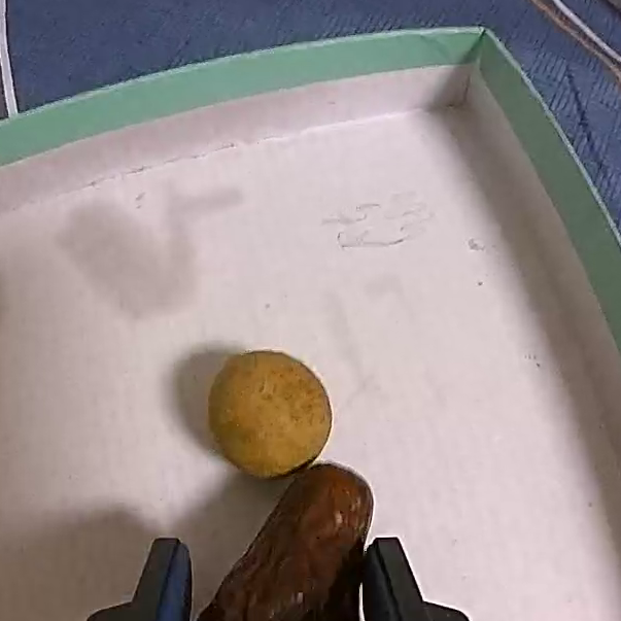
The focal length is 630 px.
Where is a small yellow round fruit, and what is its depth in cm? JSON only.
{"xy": [272, 411], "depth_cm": 12.4}
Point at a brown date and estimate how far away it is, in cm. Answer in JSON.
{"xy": [279, 615], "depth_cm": 10.2}
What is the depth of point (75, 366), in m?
0.15
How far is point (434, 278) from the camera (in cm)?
15.4
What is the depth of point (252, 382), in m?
0.12
